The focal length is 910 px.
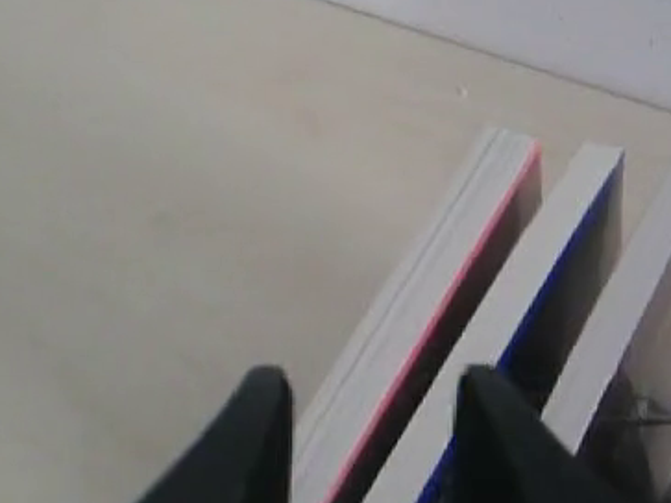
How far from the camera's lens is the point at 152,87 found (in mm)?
606

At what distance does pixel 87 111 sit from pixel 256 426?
21.29 inches

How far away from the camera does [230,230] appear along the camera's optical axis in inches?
20.74

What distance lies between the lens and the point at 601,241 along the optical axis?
0.266 metres

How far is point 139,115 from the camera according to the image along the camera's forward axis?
0.593 metres

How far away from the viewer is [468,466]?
0.108m

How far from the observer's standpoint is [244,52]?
605 millimetres

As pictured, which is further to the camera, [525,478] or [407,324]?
[407,324]

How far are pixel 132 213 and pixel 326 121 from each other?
0.422 ft

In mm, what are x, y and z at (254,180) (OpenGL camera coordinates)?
(-48, 43, -543)

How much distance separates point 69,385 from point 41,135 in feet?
0.621

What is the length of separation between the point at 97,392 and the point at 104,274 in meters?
0.073

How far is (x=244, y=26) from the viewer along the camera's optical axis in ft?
2.035

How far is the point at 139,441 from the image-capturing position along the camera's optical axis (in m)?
0.466

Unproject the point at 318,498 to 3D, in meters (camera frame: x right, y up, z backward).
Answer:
(-0.004, -0.057, -0.218)

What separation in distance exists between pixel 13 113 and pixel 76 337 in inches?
7.57

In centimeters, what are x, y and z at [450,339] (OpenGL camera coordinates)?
(3.1, -2.3, -24.4)

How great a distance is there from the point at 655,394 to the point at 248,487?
21.4cm

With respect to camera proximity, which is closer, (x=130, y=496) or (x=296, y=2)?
(x=130, y=496)

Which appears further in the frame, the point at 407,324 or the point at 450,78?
the point at 450,78

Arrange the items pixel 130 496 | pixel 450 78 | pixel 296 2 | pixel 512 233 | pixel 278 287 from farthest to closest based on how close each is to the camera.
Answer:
pixel 296 2 → pixel 450 78 → pixel 278 287 → pixel 130 496 → pixel 512 233

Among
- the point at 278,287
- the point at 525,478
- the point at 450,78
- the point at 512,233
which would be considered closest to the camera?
the point at 525,478

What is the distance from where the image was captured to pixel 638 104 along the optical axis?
1.689 feet
